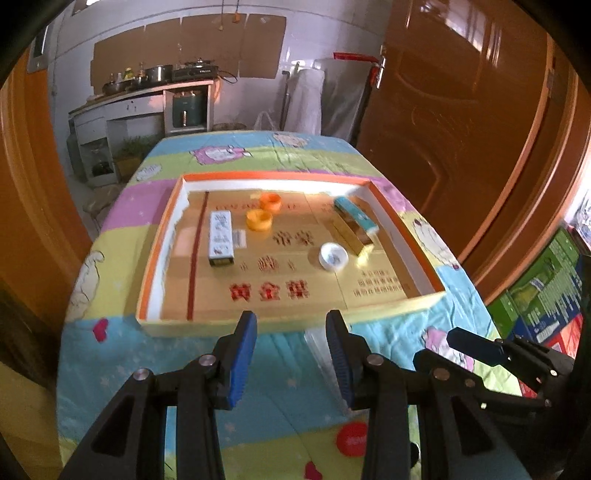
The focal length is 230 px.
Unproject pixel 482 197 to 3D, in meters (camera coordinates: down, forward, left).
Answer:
(-0.159, 0.427, -0.499)

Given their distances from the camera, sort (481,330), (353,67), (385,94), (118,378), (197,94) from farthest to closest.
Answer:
(197,94)
(353,67)
(385,94)
(481,330)
(118,378)

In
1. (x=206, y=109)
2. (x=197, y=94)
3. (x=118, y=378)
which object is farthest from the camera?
(x=206, y=109)

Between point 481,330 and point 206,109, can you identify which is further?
point 206,109

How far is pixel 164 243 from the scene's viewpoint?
0.702ft

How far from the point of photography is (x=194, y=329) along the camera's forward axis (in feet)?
0.521

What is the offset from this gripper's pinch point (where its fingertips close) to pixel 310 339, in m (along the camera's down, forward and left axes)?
(0.036, 0.057, -0.015)

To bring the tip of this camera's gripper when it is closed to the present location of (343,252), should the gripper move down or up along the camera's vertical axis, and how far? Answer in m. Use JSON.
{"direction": "up", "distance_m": 0.040}

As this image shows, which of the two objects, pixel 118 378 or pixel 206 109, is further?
pixel 206 109

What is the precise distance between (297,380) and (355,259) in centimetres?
15.3

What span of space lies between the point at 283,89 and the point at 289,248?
2.016 metres

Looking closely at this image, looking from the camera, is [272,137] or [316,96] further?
[316,96]

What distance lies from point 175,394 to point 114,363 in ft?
0.454

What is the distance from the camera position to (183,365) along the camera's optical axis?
153mm

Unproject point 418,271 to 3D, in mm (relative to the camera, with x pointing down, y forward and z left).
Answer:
(17, 250, -154)

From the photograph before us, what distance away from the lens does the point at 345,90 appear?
1.262m

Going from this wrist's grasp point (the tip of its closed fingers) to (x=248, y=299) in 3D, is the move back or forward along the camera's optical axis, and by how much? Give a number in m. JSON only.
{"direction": "forward", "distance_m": 0.075}

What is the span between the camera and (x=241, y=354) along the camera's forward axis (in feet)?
0.280

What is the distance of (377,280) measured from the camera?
0.244 m

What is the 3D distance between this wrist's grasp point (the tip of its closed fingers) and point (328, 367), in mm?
77

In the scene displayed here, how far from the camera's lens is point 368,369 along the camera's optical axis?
0.073m

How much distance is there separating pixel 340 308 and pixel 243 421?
13.6cm

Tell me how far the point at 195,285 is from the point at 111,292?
9.8cm

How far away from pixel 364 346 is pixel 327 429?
10.9 cm

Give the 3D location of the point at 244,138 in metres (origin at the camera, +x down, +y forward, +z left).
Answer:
(-0.298, 0.500, 0.121)

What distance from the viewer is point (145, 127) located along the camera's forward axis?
1.324 m

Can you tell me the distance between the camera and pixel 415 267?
0.839 ft
